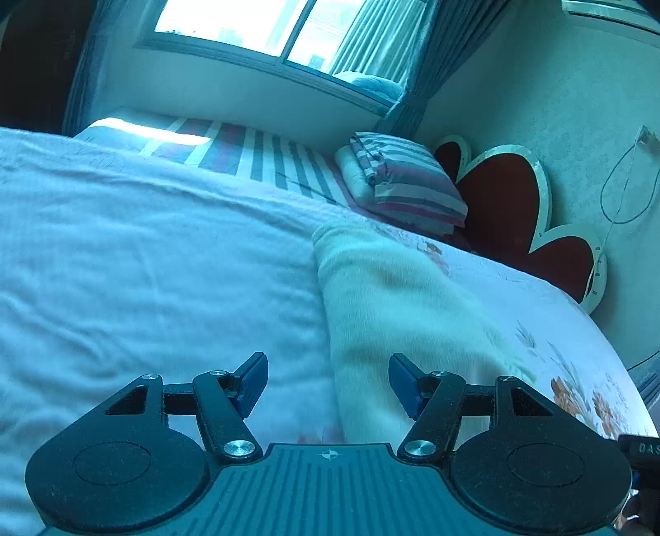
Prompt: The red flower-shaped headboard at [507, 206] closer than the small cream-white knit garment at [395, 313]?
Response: no

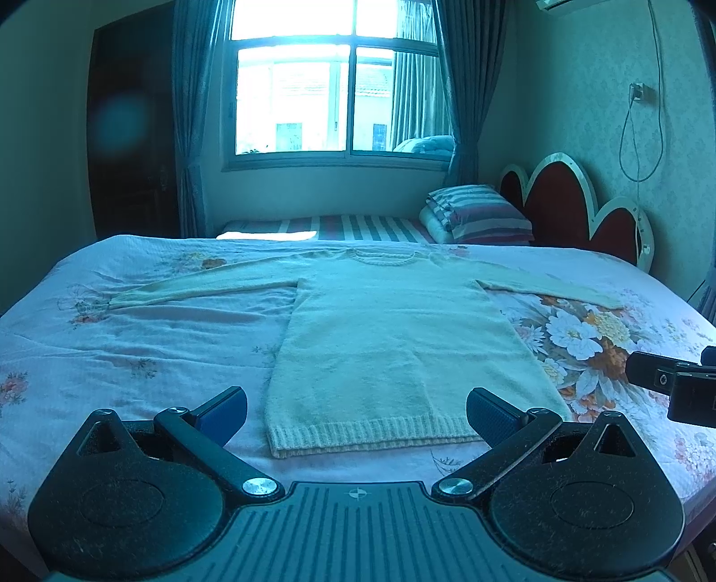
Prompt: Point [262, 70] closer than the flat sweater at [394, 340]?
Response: no

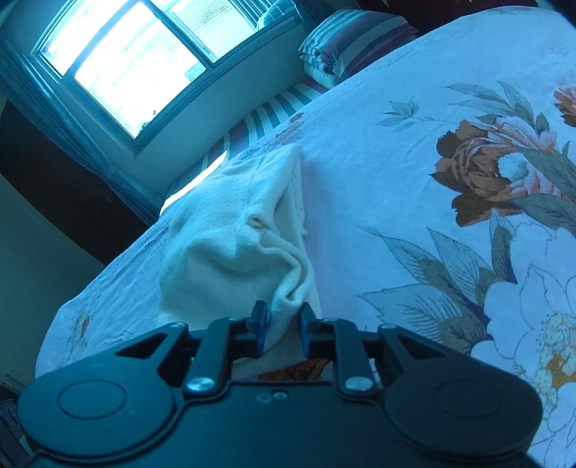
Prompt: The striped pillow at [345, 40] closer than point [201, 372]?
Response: no

